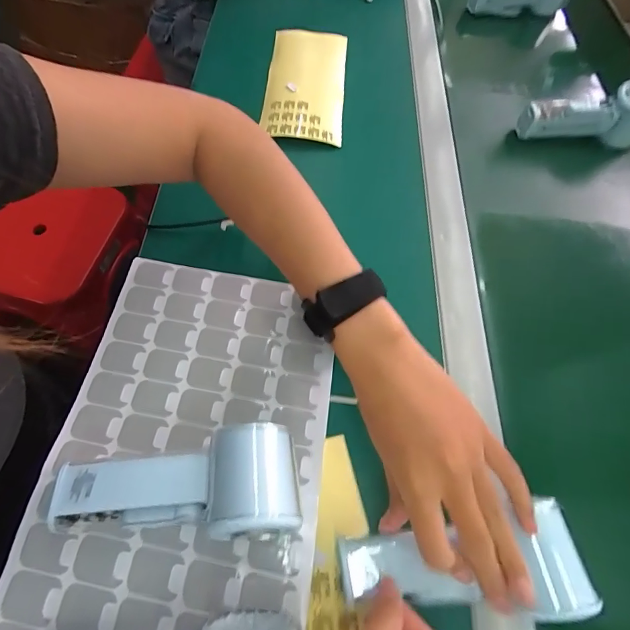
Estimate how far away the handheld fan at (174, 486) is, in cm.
26.3
